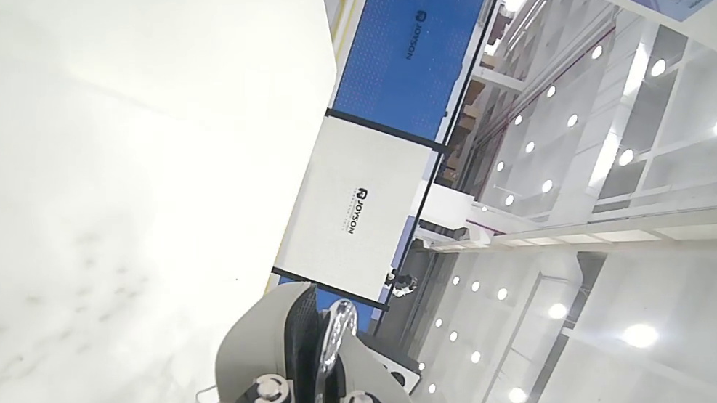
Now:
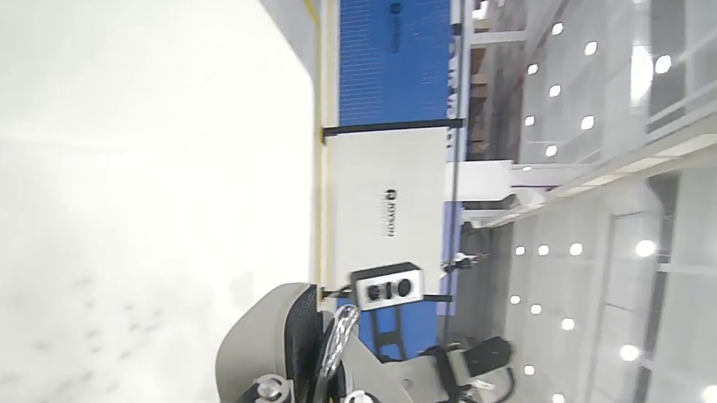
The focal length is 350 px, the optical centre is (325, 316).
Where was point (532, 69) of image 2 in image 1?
[517, 120]
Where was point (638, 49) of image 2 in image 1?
[612, 136]
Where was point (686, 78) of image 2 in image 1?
[641, 176]
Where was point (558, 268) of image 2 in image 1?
[482, 305]
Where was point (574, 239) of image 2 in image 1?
[503, 284]
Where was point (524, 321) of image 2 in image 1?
[440, 344]
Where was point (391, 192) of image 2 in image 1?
[362, 191]
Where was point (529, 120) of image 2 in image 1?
[499, 165]
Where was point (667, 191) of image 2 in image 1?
[591, 268]
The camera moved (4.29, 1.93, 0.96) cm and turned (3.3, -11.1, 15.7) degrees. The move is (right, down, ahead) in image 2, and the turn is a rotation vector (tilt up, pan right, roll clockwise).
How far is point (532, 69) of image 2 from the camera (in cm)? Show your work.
Match in image 1: (517, 120)
Lens distortion: too large to triangulate
Depth ≈ 497.0 cm
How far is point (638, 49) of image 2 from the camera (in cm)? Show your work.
Match in image 1: (612, 136)
Lens distortion: too large to triangulate
Depth ≈ 333.7 cm
